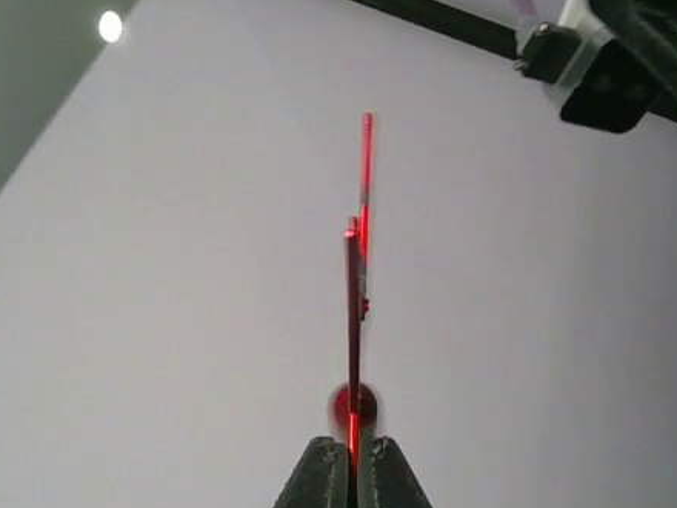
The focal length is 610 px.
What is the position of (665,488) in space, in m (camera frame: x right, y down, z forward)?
(0.356, 0.255, 0.642)

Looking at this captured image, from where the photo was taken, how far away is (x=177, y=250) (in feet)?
2.151

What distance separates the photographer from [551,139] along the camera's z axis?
2.640 feet

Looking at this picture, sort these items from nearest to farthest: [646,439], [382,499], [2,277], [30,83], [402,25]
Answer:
[382,499], [2,277], [646,439], [402,25], [30,83]

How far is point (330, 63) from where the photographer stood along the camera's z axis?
793mm

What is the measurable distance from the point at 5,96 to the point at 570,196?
202.8 cm

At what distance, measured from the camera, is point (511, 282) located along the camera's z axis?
0.712m

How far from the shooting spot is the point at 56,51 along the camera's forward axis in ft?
6.738

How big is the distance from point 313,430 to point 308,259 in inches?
7.26

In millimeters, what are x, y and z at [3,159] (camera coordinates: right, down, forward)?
(-1306, -369, 2385)

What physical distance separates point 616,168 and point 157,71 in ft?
1.989

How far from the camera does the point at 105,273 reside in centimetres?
63.3

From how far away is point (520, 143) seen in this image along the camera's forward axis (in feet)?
2.606

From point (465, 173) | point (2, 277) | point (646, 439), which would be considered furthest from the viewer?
point (465, 173)

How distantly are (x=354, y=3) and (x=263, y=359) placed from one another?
51.6 cm

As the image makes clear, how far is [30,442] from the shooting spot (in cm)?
55.7

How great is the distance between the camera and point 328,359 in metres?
0.632

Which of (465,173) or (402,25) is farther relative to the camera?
(402,25)

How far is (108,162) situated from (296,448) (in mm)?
376

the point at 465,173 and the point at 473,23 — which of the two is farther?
the point at 473,23

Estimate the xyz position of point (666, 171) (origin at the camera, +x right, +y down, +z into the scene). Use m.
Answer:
(0.450, -0.113, 0.814)

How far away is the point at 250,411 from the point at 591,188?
1.697ft

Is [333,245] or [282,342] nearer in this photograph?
[282,342]
